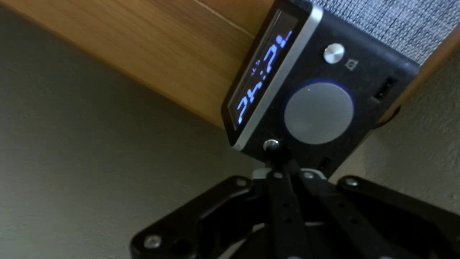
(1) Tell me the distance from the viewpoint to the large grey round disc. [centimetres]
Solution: Around 15.4 centimetres.
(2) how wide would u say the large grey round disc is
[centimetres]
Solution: About 3.9 centimetres.
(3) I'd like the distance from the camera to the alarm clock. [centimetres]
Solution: Estimated at 15.8 centimetres.
